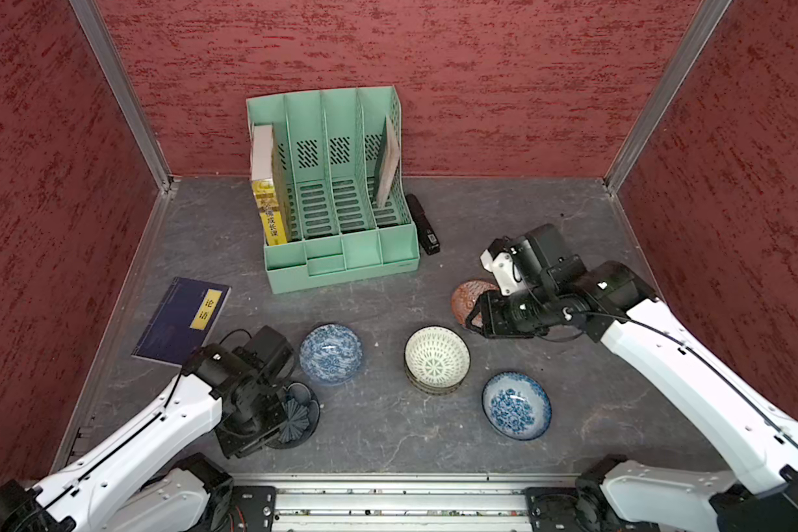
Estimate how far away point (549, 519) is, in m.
0.75
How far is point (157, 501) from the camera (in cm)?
57.7
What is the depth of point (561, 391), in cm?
89.1
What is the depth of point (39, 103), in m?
0.80
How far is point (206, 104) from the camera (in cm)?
109.6
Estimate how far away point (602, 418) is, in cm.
85.8
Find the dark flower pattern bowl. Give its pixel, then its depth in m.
(300, 403), 0.844 m
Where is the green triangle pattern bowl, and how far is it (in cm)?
(437, 356), 88.4 cm
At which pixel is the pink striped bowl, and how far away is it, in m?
(450, 389), 0.821 m
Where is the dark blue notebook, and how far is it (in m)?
(186, 317), 0.969 m
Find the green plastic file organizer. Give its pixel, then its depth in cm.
(327, 143), 115.4 cm
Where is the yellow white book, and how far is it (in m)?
(262, 137), 0.933 m
